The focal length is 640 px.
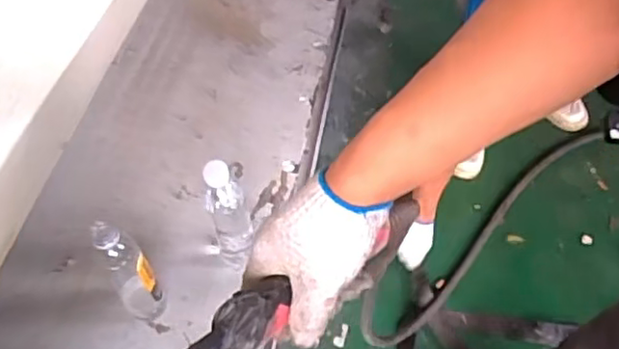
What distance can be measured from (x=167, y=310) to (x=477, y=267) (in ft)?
2.641

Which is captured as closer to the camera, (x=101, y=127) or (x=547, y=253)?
(x=101, y=127)

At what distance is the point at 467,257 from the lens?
148.1 centimetres

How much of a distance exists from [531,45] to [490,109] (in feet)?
0.159

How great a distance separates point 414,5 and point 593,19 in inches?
70.04

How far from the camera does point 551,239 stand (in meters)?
1.497

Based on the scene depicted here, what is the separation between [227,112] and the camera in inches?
44.31

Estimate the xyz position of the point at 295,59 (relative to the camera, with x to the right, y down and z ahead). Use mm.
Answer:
(-26, -215, 1201)

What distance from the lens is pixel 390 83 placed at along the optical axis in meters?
1.855

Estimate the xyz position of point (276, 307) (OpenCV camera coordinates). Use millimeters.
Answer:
(-25, 98, 475)

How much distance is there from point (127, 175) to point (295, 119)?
0.295 meters

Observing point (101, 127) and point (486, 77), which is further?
point (101, 127)

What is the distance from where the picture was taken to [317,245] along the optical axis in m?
0.466

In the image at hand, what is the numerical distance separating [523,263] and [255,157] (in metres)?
0.742

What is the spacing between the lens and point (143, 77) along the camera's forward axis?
119.3cm

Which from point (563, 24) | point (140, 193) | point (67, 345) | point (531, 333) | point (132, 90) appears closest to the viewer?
point (563, 24)

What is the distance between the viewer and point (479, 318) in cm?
140.3

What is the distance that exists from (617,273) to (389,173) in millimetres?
1209

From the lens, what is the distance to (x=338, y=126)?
1792 millimetres

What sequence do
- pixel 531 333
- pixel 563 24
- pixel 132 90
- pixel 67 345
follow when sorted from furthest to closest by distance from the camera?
1. pixel 531 333
2. pixel 132 90
3. pixel 67 345
4. pixel 563 24

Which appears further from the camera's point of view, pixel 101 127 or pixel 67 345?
pixel 101 127

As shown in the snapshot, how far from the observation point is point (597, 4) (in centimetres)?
39.9

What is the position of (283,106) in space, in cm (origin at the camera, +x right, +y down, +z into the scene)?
(-4.5, -11.9, 112.5)
